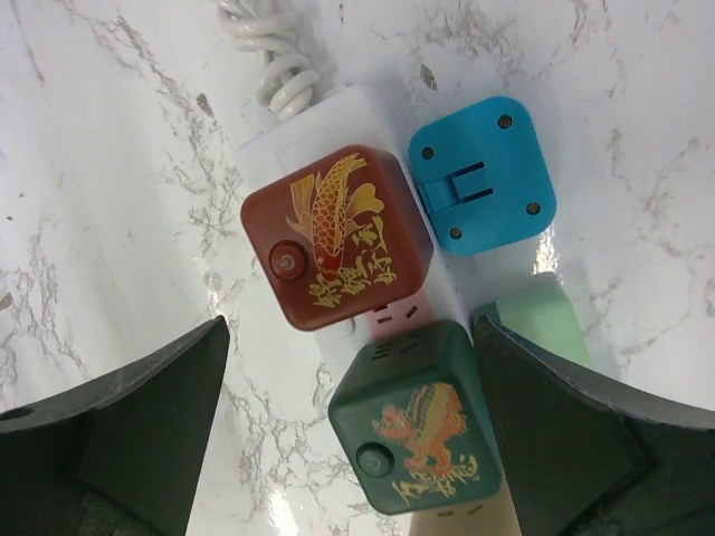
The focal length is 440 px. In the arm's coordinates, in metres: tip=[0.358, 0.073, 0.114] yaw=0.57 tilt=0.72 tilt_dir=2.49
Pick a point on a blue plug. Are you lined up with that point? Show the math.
Blue plug: at (480, 173)
Going straight down, the gripper lands at: (357, 321)
Error right in the picture ≈ 0.039 m
Error up in the picture ≈ 0.052 m
Picture right, in the arm's axes = (cos(yaw), sin(yaw)) = (cos(0.57), sin(0.57)) = (0.842, 0.540)
Picture up, in the arm's axes = (-sin(yaw), cos(yaw)) = (-0.540, 0.842)
Move = error right · picture right + error up · picture up = 0.039 · (0.842, 0.540) + 0.052 · (-0.540, 0.842) = (0.005, 0.065) m
New position = tip + move = (0.358, 0.073) + (0.005, 0.065) = (0.363, 0.138) m
Length of the move = √(0.005² + 0.065²) = 0.065 m
Lined up (within 0.02 m)? 0.065 ≥ 0.02, so no
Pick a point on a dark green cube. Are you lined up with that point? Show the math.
Dark green cube: at (408, 415)
Going straight down, the gripper lands at: (357, 321)
Error right in the picture ≈ 0.018 m
Error up in the picture ≈ -0.037 m
Picture right, in the arm's axes = (cos(yaw), sin(yaw)) = (cos(0.57), sin(0.57)) = (0.842, 0.540)
Picture up, in the arm's axes = (-sin(yaw), cos(yaw)) = (-0.540, 0.842)
Move = error right · picture right + error up · picture up = 0.018 · (0.842, 0.540) + (-0.037) · (-0.540, 0.842) = (0.035, -0.021) m
New position = tip + move = (0.358, 0.073) + (0.035, -0.021) = (0.393, 0.052) m
Length of the move = √(0.035² + (-0.021)²) = 0.041 m
Lined up (within 0.02 m)? 0.041 ≥ 0.02, so no
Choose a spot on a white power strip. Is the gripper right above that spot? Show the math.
White power strip: at (353, 116)
Going straight down, the gripper lands at: (357, 321)
Error right in the picture ≈ -0.019 m
Error up in the picture ≈ 0.078 m
Picture right, in the arm's axes = (cos(yaw), sin(yaw)) = (cos(0.57), sin(0.57)) = (0.842, 0.540)
Picture up, in the arm's axes = (-sin(yaw), cos(yaw)) = (-0.540, 0.842)
Move = error right · picture right + error up · picture up = -0.019 · (0.842, 0.540) + 0.078 · (-0.540, 0.842) = (-0.058, 0.055) m
New position = tip + move = (0.358, 0.073) + (-0.058, 0.055) = (0.300, 0.128) m
Length of the move = √((-0.058)² + 0.055²) = 0.080 m
Lined up (within 0.02 m)? 0.080 ≥ 0.02, so no
